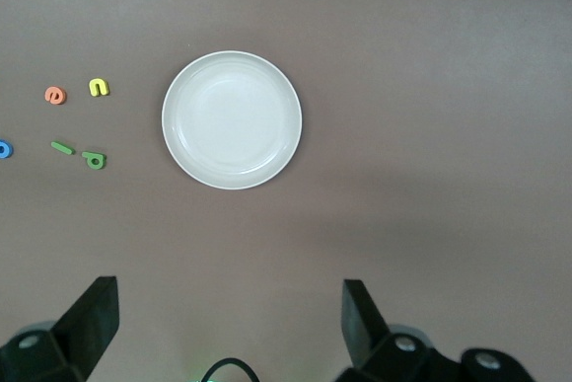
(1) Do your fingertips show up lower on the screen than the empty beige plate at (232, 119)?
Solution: Yes.
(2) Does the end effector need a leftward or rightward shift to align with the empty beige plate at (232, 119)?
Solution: left
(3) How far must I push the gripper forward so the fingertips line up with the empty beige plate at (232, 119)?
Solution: Roughly 0.408 metres ahead of the tips.
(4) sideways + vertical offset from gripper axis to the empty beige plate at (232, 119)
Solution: It's 0.024 metres to the left and 0.055 metres up.
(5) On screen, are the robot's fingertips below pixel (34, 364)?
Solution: No.
